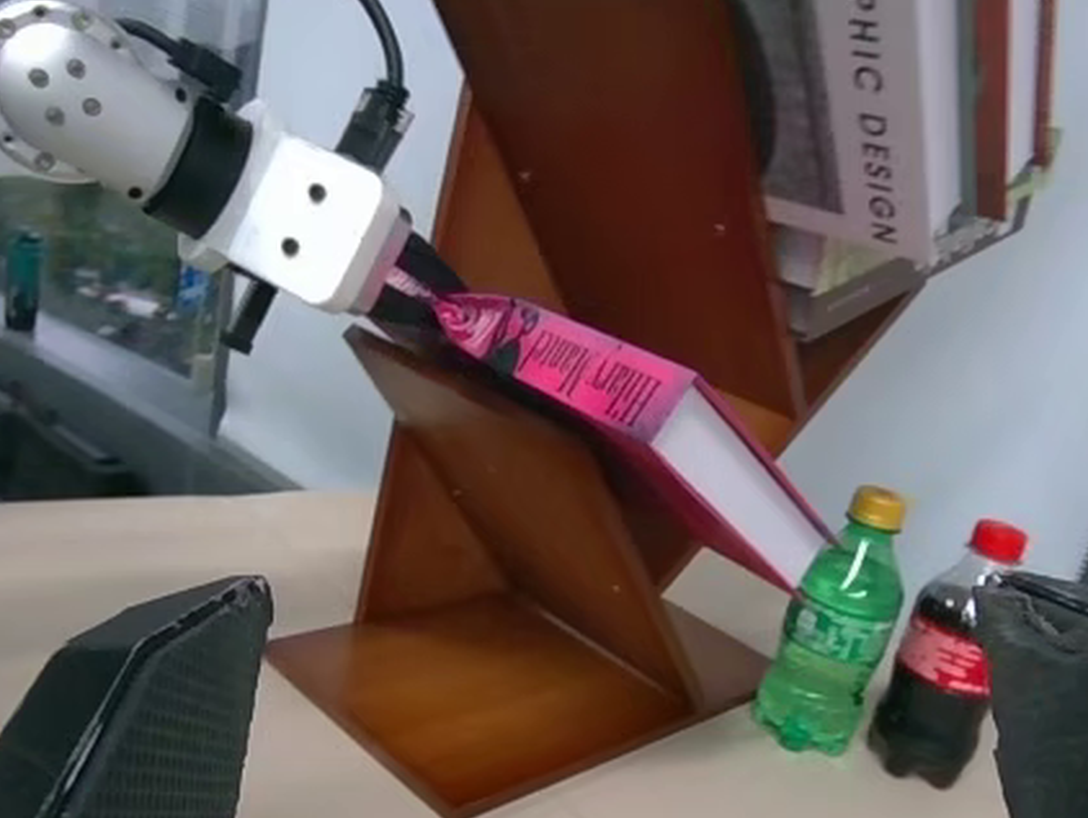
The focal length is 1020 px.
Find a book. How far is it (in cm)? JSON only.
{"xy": [669, 424], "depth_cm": 37.5}
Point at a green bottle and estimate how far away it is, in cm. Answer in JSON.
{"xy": [844, 612], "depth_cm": 56.2}
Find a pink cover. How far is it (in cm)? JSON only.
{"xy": [599, 375], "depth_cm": 39.8}
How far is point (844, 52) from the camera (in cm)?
36.3
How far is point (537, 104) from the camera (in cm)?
50.3
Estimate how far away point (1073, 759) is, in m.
0.081
